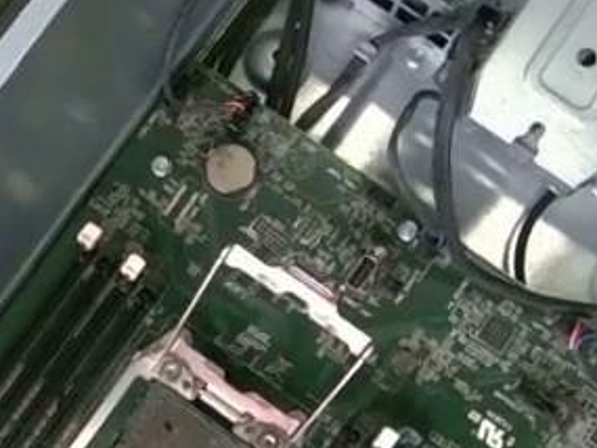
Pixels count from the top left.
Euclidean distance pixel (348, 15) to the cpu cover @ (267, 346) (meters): 0.147
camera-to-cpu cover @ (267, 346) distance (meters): 0.324
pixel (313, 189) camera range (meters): 0.337
